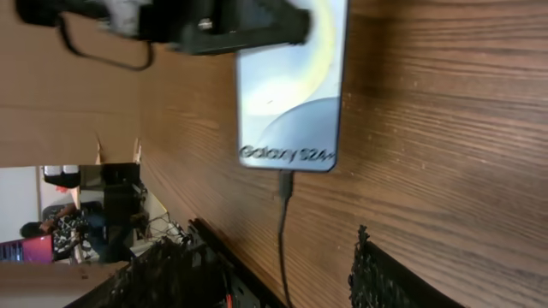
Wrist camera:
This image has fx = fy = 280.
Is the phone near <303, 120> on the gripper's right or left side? Right.
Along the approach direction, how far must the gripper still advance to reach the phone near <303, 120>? 83 mm.
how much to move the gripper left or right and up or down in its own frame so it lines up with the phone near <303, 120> 18 mm to the right, 21 mm up.
